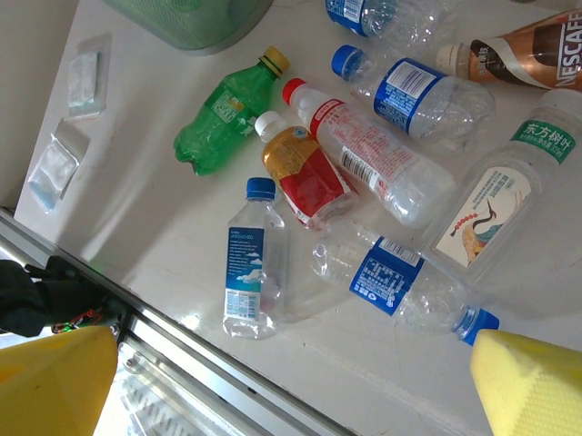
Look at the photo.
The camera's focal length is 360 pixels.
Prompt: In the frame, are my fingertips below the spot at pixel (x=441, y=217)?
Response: Yes.

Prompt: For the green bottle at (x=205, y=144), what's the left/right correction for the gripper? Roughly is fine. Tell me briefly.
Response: Maybe 4 inches left.

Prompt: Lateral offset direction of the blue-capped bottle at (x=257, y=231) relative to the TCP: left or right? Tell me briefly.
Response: Left, judging by the image.

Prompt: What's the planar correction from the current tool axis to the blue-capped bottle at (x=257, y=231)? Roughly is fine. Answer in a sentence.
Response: Move 1 inch left and 4 inches down.

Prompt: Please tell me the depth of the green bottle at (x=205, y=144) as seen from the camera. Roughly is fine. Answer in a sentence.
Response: It's roughly 16 inches from the lens.

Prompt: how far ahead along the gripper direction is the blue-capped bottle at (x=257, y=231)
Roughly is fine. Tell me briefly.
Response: Roughly 9 inches ahead of the tips.

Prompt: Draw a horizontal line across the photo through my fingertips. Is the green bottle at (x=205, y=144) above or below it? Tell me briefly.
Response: The green bottle at (x=205, y=144) appears above the fingertips in the photo.

